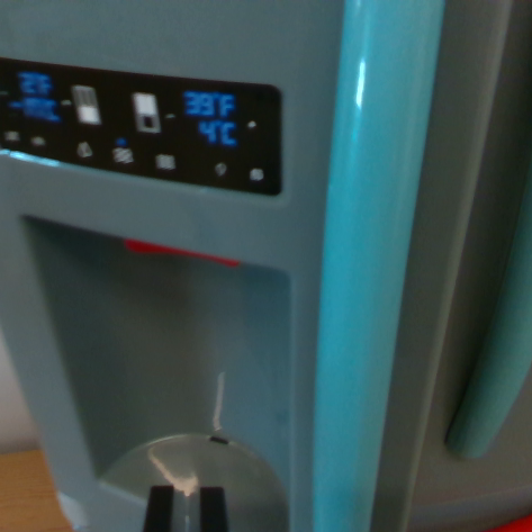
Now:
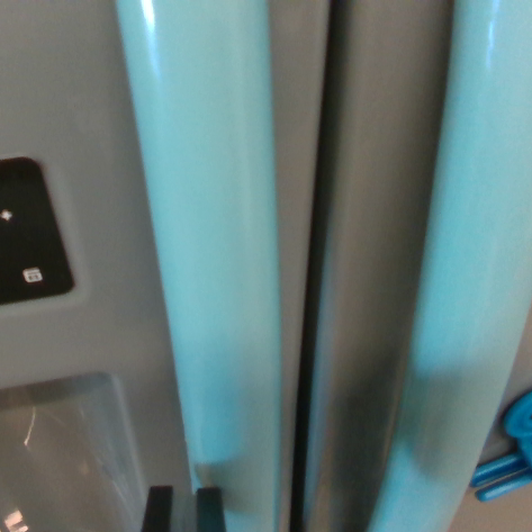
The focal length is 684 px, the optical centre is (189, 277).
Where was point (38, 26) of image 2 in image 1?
out of view
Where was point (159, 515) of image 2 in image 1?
on the gripper
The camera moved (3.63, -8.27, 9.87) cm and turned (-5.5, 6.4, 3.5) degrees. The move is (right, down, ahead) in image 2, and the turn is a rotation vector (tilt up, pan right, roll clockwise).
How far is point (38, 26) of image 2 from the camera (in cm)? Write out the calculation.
Same point in image 1: out of view, so can't triangulate
Estimated depth ≈ 12.4 cm
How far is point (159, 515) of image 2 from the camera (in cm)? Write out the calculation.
Same point in image 1: it moves with the camera, so can't triangulate
Estimated depth ≈ 13.0 cm
